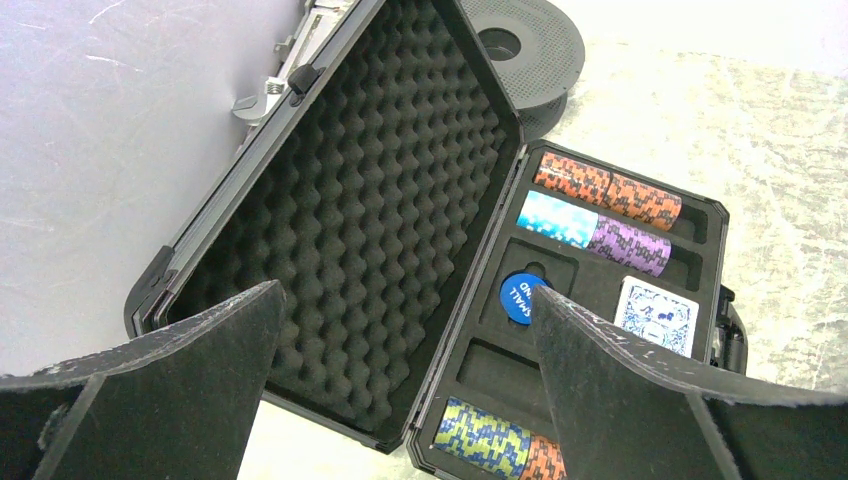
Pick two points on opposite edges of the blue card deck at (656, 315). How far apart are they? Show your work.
Real size: about 6.7 cm
Endpoints: (619, 300), (695, 331)
Size in pixels = sqrt((695 - 619)^2 + (331 - 300)^2) = 82 px
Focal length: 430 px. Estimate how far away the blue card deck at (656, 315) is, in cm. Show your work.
Depth = focal length * real size / size in pixels = 430 * 6.7 / 82 = 35.1 cm
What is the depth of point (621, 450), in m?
0.082
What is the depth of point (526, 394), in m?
0.365
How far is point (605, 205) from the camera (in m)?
0.417
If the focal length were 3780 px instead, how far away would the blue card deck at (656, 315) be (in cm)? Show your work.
Depth = focal length * real size / size in pixels = 3780 * 6.7 / 82 = 308.9 cm
